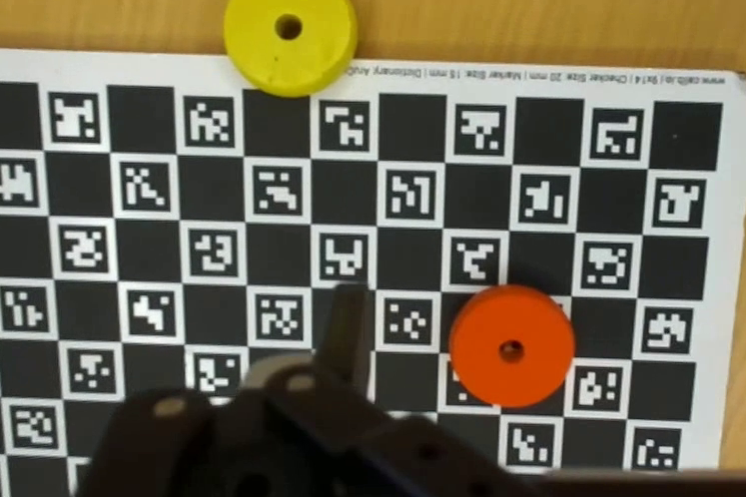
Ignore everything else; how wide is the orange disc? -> 1.4 inches.
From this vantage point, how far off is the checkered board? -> 8.8 inches.
